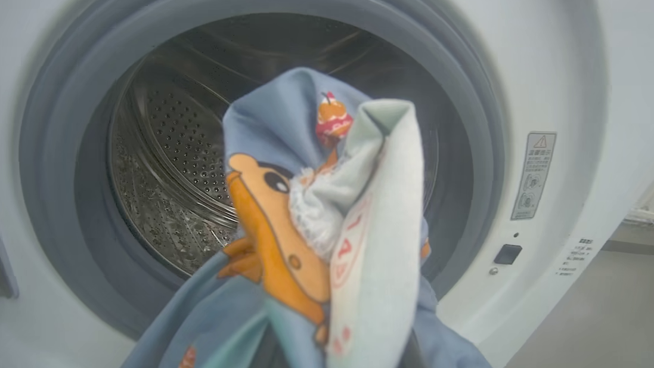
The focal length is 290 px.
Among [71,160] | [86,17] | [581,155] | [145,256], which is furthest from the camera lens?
[145,256]

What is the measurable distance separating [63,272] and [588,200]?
396mm

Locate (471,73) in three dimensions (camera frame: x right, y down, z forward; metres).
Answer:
(0.090, -0.068, 0.172)

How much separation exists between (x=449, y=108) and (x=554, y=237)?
0.569ft

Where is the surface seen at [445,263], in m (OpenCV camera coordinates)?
(0.109, 0.073, 0.261)

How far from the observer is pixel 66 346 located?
22.6cm

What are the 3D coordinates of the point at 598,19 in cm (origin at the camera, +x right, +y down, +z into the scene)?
(16.3, -9.9, 15.5)

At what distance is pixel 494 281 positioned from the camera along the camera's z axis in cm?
28.4

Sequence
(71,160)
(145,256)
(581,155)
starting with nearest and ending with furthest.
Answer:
(71,160)
(581,155)
(145,256)

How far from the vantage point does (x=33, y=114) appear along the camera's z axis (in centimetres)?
14.6

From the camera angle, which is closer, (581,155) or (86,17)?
(86,17)

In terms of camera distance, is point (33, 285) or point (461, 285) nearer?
point (33, 285)

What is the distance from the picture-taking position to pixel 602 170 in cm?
21.2

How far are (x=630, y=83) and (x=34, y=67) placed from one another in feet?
1.15

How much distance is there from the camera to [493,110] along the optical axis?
7.39 inches

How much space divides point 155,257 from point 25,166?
0.534ft

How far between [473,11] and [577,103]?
11.3cm

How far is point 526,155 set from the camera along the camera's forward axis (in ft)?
0.70

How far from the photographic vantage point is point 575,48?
17.1 cm

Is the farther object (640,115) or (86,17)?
(640,115)

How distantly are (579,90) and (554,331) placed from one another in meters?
0.94

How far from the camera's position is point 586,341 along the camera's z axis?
2.586 ft

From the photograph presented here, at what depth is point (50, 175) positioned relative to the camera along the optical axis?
16.3 cm
